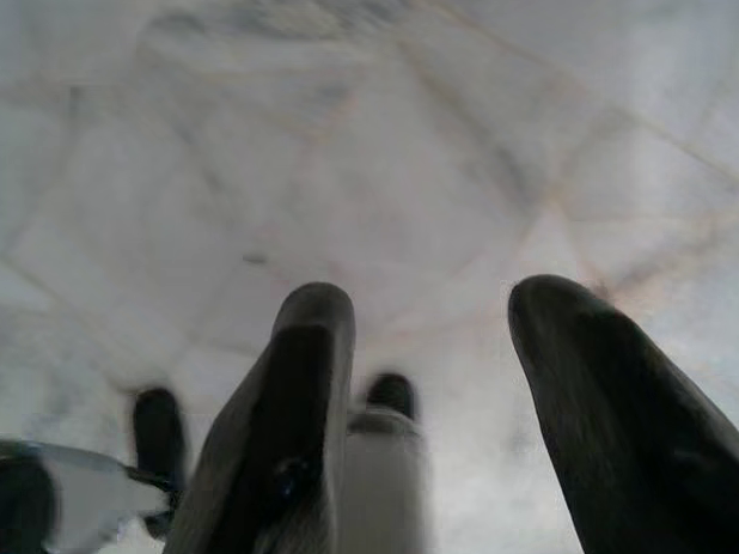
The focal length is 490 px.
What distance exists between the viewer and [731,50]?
0.618m

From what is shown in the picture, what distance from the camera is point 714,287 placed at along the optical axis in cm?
60.2

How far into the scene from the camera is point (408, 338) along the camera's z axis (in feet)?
2.045

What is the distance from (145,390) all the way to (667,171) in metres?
0.746

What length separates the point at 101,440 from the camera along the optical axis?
0.653 m

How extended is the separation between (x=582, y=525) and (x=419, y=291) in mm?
556

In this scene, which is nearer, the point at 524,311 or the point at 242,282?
the point at 524,311

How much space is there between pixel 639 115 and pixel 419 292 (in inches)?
14.38

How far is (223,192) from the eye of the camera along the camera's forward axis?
0.662 metres

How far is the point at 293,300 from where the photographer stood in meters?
0.094

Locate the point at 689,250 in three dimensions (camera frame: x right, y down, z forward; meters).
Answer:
(0.403, -0.033, 0.607)

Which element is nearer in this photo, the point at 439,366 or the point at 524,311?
the point at 524,311

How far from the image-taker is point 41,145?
2.652 feet

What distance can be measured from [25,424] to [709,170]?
0.972 metres

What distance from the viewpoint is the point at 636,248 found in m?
0.612

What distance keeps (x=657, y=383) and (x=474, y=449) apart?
0.589 m

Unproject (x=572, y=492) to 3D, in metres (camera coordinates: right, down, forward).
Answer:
(0.031, 0.033, 0.074)

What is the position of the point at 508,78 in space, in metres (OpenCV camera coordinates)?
(0.184, -0.263, 0.636)

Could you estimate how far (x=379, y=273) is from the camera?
24.90 inches

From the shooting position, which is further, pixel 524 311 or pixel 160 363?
pixel 160 363

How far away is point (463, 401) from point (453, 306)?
0.120 meters
